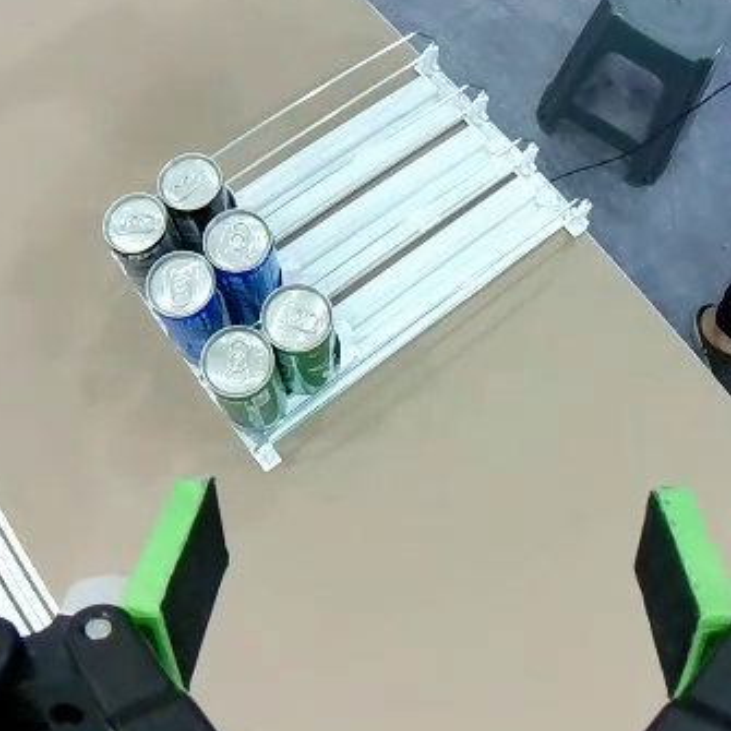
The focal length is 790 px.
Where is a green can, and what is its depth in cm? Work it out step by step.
Location: (295, 319)
Opposite edges: (273, 345), (335, 332)
Apparent size = sqrt((335 - 273)**2 + (345 - 332)**2) = 63 px
Actual size ~ 4.5 cm
Distance = focal length * actual size / apparent size = 790 * 4.5 / 63 = 56.4 cm
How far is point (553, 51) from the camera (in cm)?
193.8
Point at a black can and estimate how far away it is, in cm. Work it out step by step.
Location: (193, 193)
Opposite edges: (168, 213), (223, 186)
Apparent size = sqrt((223 - 168)**2 + (213 - 186)**2) = 61 px
Actual size ~ 4.8 cm
Distance = focal length * actual size / apparent size = 790 * 4.8 / 61 = 62.2 cm
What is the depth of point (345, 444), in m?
0.66
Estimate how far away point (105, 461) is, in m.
0.63
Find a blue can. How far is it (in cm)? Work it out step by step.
Location: (184, 297)
Opposite edges: (162, 321), (215, 286)
Apparent size = sqrt((215 - 162)**2 + (321 - 286)**2) = 64 px
Actual size ~ 4.6 cm
Distance = focal length * actual size / apparent size = 790 * 4.6 / 64 = 56.8 cm
